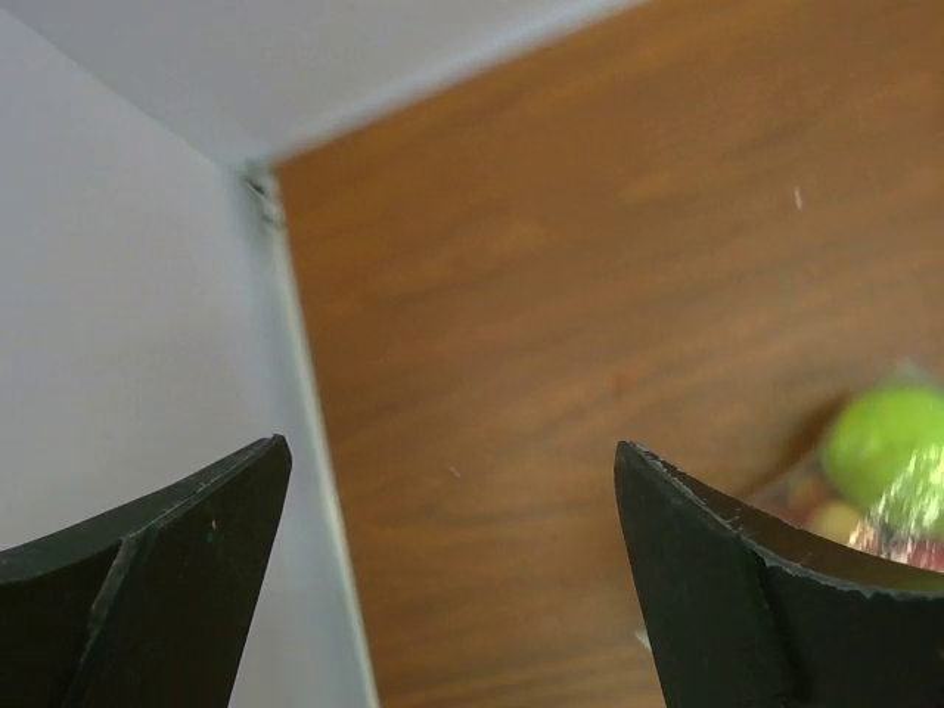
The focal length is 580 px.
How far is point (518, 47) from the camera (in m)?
0.48
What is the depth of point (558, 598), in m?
0.39
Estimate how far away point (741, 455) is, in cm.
38.0
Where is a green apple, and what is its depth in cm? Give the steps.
Location: (882, 453)
Edge pixels: (883, 388), (883, 522)
Size in pixels = 522 − 388 = 134 px
Physical size ≈ 7.0 cm
Depth = focal length × physical size / size in pixels = 580 × 7.0 / 134 = 30.3 cm
